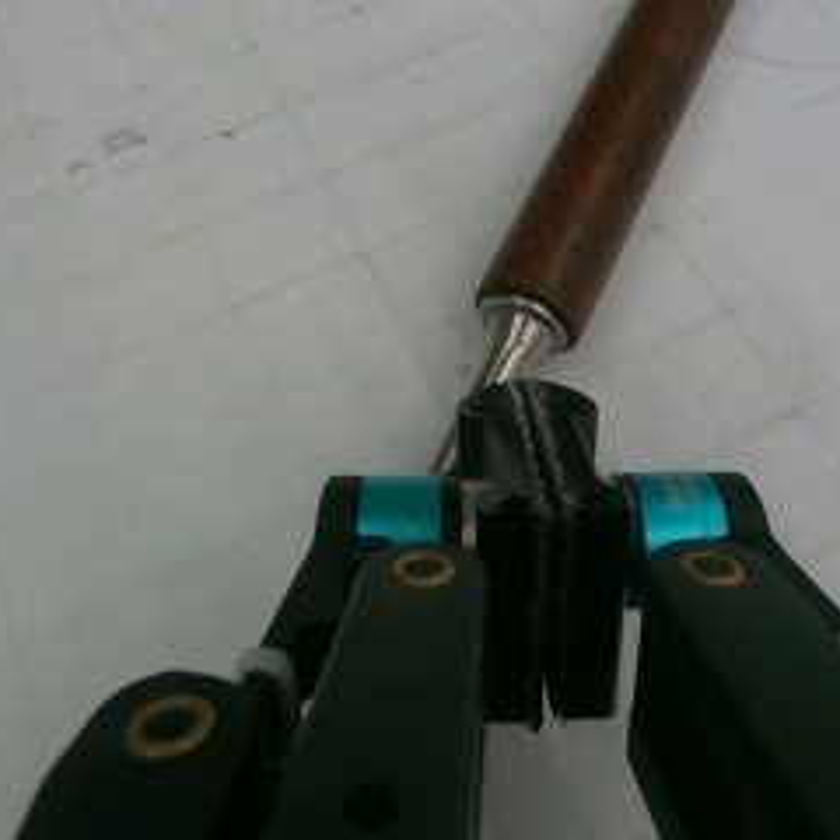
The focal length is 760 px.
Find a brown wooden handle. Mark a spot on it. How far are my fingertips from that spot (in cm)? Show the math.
Where the fingertips would meet: at (500, 463), depth ≈ 11.2 cm
Brown wooden handle: at (572, 225), depth ≈ 10.0 cm
Ahead = object depth − fingertip depth = 10.0 − 11.2 = -1.2 cm
Right of the fingertips ≈ 0.8 cm
Down from the fingertips ≈ -3.2 cm
Distance = √(ahead² + right² + down²) = √((-1.2)² + 0.8² + (-3.2)²) = 3.5 cm
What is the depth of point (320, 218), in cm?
13.6
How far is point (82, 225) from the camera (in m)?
0.14
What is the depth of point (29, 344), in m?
0.13
